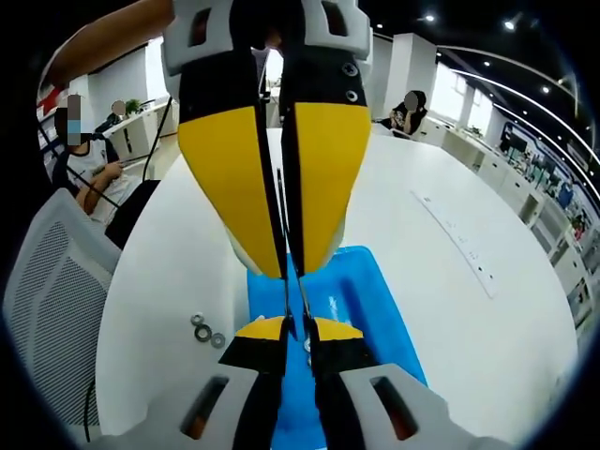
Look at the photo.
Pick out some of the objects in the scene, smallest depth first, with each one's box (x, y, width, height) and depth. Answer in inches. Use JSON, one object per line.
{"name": "metal washer", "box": [211, 333, 15, 16], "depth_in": 6.4}
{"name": "metal washer", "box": [190, 312, 14, 14], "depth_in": 6.9}
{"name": "blue plastic tray", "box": [248, 247, 179, 203], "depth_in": 8.3}
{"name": "white cabinet", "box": [413, 117, 35, 30], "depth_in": 93.8}
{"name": "white cabinet", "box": [156, 100, 23, 37], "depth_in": 112.6}

